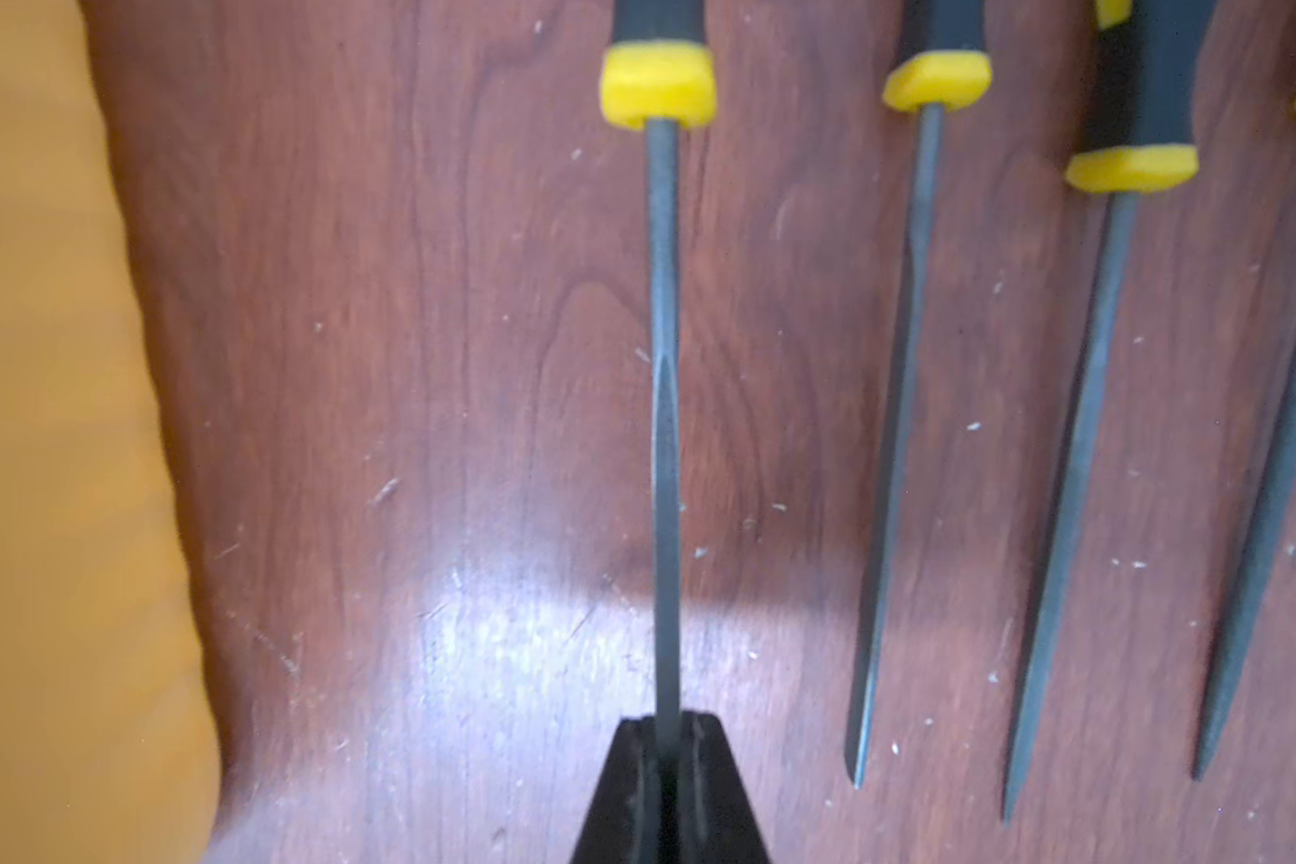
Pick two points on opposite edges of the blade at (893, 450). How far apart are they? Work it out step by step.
Real span ~ 11.5 cm
Opposite edges: (853, 782), (935, 103)
Span in the image = sqrt((935 - 853)**2 + (782 - 103)**2) = 684 px
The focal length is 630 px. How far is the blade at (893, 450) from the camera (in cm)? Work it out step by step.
Depth = focal length * real span / span in the image = 630 * 11.5 / 684 = 10.6 cm
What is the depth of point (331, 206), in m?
0.112
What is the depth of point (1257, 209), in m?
0.106
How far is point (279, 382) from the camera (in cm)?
11.8
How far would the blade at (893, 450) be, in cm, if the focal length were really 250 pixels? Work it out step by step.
Depth = focal length * real span / span in the image = 250 * 11.5 / 684 = 4.2 cm
